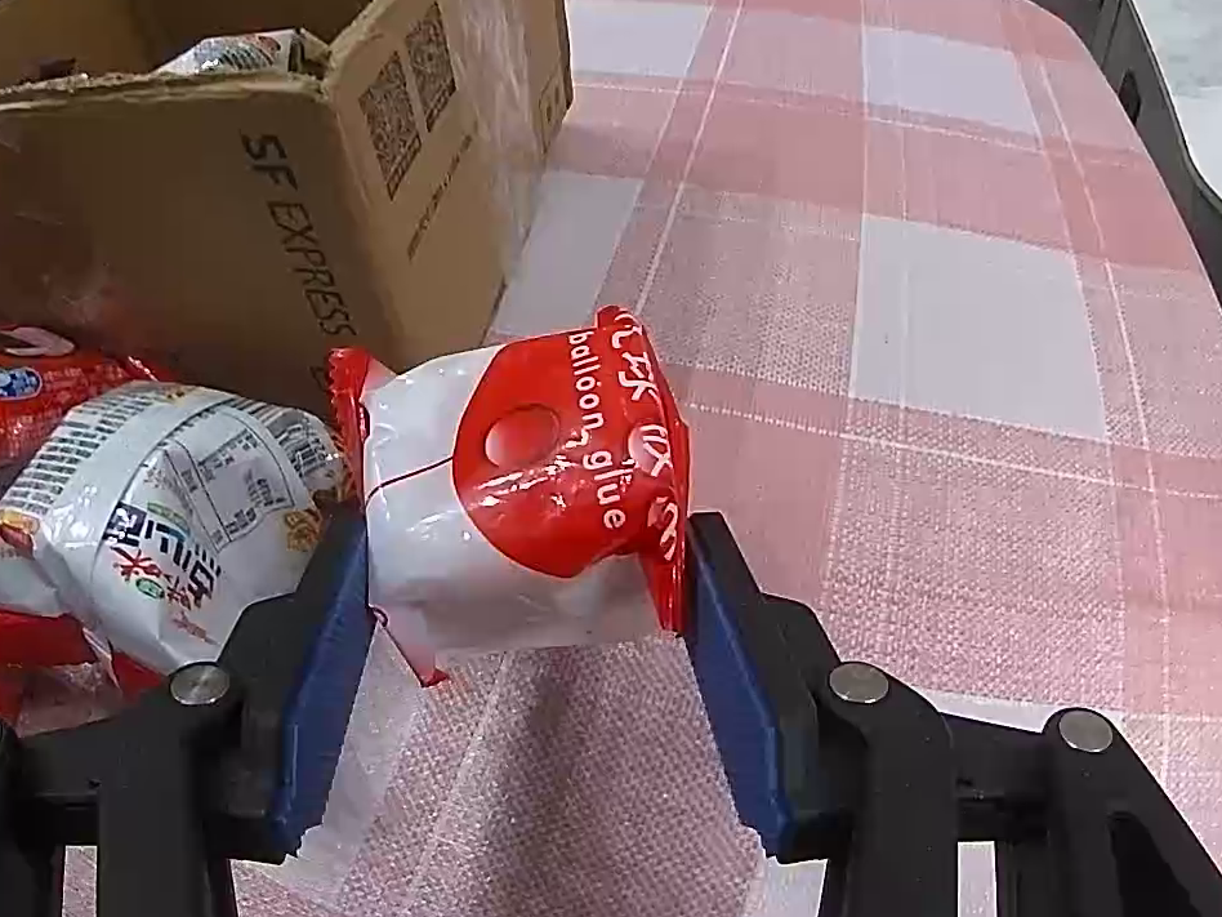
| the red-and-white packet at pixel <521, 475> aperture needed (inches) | 2 |
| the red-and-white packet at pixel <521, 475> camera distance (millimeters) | 110 |
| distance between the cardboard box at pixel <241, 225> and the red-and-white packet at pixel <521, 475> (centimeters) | 8 |
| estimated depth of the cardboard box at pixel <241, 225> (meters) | 0.14 |
